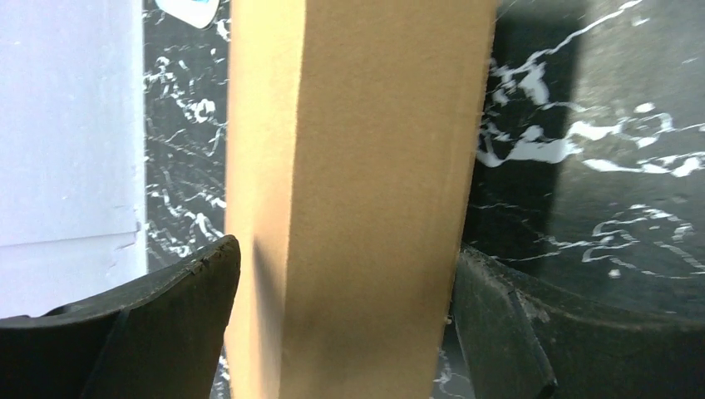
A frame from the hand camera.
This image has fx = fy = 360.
Work out how far the spot at (209, 341) is from the camera's viewpoint. [inches] Answer in JSON.
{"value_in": 4.6}
Please report the distance between the lens and the spot at (654, 243). [inches] Answer in JSON.
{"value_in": 5.9}
distance from camera to the spot at (549, 126) in inches? Answer in JSON.
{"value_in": 6.7}
distance camera the spot at (144, 143)
[inches] Answer in JSON.
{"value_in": 20.5}
Of the spot at (648, 54) and the spot at (332, 63), which is a longer way from the camera? Answer in JSON.
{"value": "spot at (648, 54)"}
Give me the range from the camera to the spot at (276, 379). [inches] Answer in JSON.
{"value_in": 4.7}
Calculate the distance from the spot at (209, 341) to the spot at (332, 63). [inches] Answer in JSON.
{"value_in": 3.7}
